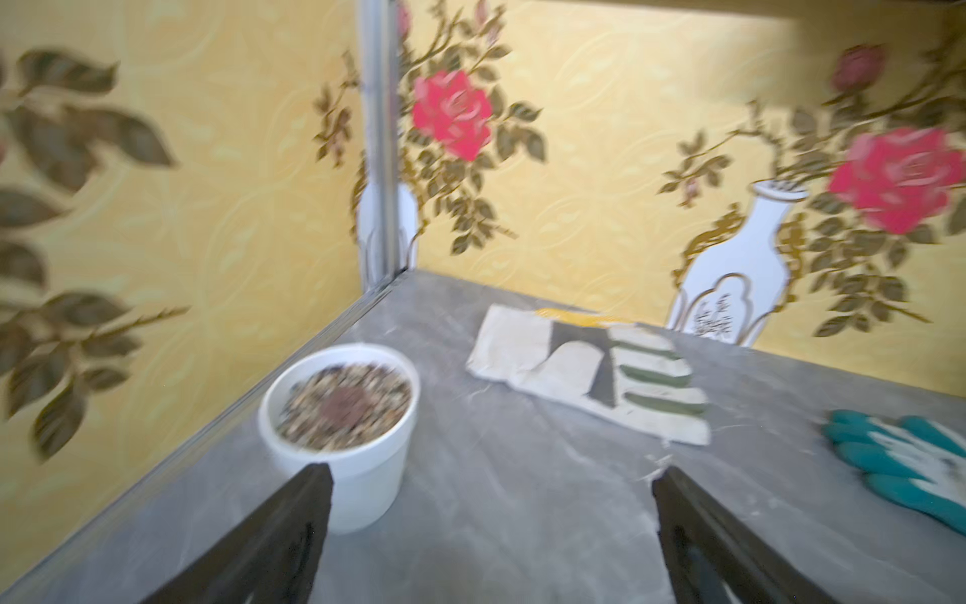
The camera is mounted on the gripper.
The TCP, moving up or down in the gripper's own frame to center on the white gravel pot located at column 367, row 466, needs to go 3.2 inches down.
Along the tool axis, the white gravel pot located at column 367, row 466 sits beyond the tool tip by 2.7 inches.
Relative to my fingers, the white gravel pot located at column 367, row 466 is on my left.
